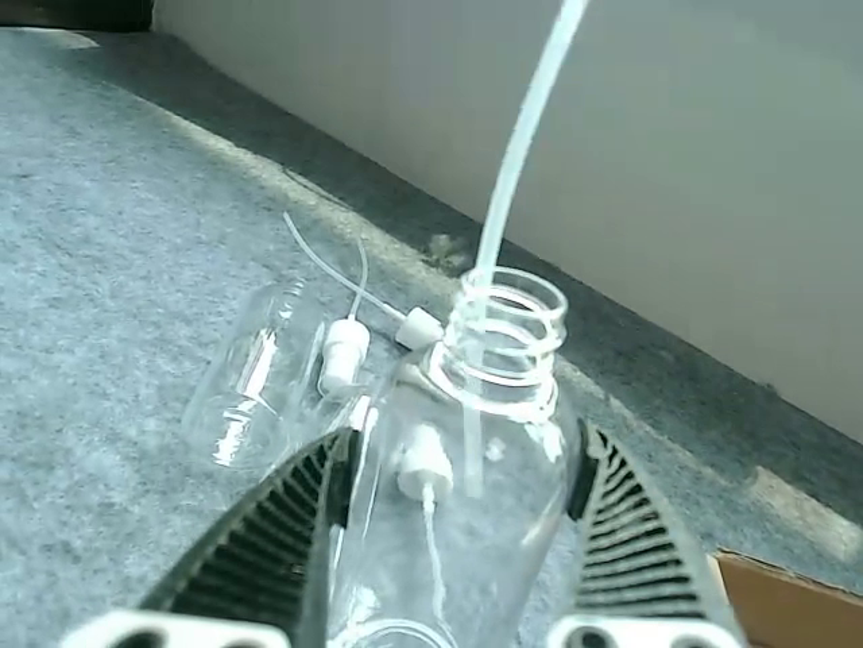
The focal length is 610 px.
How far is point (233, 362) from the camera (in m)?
0.296
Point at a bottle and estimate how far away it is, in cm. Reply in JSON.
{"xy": [465, 466], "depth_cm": 12.2}
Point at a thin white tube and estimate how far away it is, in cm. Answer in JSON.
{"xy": [345, 282], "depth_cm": 38.6}
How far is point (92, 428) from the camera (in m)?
0.243
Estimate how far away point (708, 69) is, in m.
0.393
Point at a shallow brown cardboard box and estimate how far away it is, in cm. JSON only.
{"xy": [786, 610], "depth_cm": 24.3}
